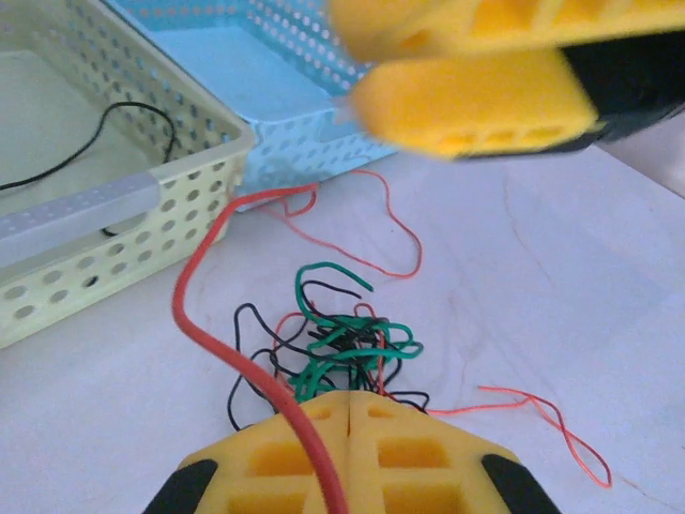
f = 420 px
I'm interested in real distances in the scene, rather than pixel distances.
Question: how far apart pixel x=243, y=71 and pixel x=634, y=76
Answer: 395mm

Question: how far apart pixel x=71, y=482 and pixel x=496, y=464
Answer: 184mm

Question: how far apart pixel x=367, y=208 and pixel x=191, y=77
Answer: 159mm

